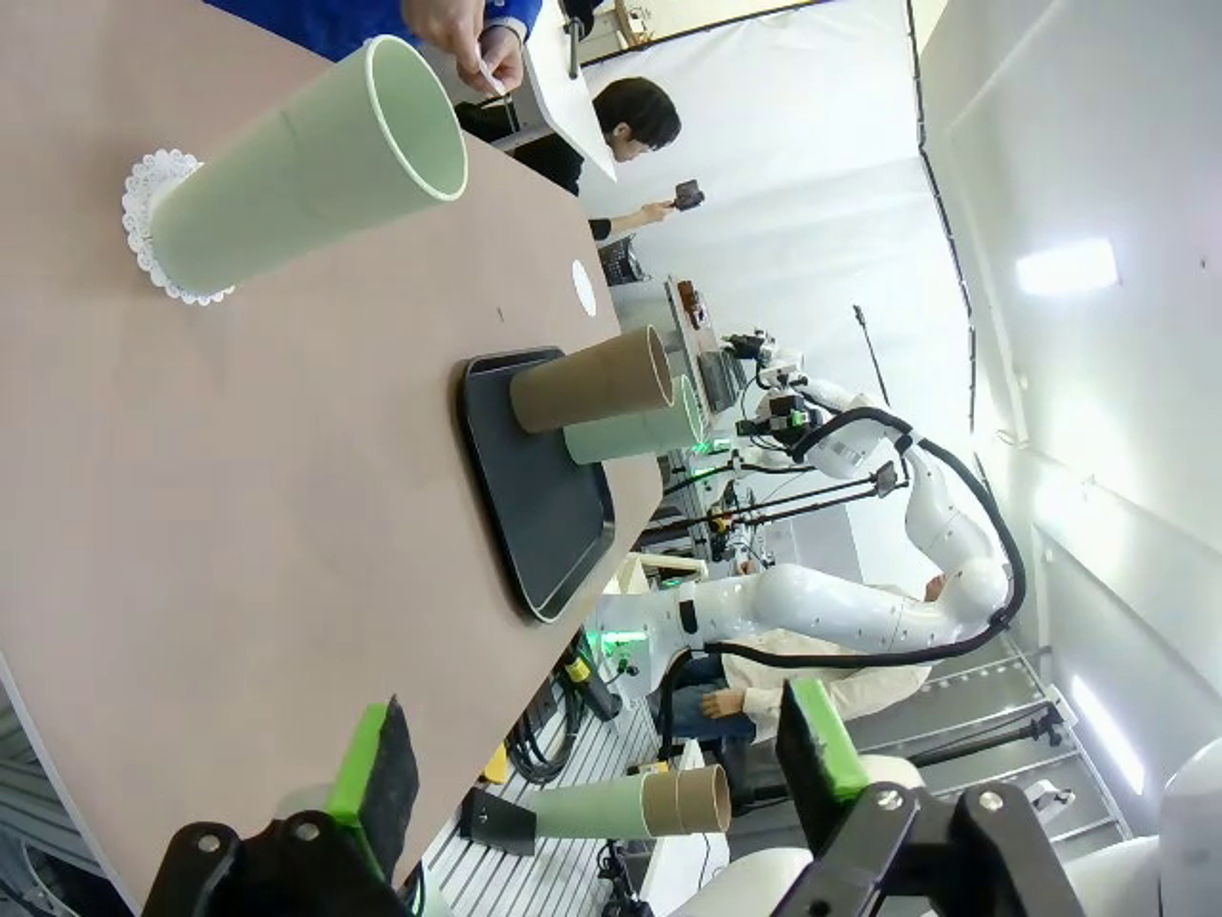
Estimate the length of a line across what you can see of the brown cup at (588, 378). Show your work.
True span ≈ 7.3 cm
Endpoints: (581, 349), (598, 420)
Apparent span = √((598 − 581)² + (420 − 349)²) = 73 px
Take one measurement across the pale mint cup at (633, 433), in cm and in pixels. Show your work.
True span ≈ 16.5 cm
Endpoints: (575, 460), (696, 405)
Apparent span = √((696 − 575)² + (460 − 405)²) = 133 px
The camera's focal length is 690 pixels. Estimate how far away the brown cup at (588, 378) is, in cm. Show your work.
Depth = focal length × true span / apparent span = 690 × 7.3 / 73 = 69.0 cm
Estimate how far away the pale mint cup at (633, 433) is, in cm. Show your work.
Depth = focal length × true span / apparent span = 690 × 16.5 / 133 = 85.6 cm
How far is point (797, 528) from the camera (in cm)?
279.1
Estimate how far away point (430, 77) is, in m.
0.304
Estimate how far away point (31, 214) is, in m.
0.222
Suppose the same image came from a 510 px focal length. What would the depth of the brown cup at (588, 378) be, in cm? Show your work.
Depth = focal length × true span / apparent span = 510 × 7.3 / 73 = 51.0 cm
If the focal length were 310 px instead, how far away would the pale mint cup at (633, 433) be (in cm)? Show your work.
Depth = focal length × true span / apparent span = 310 × 16.5 / 133 = 38.5 cm
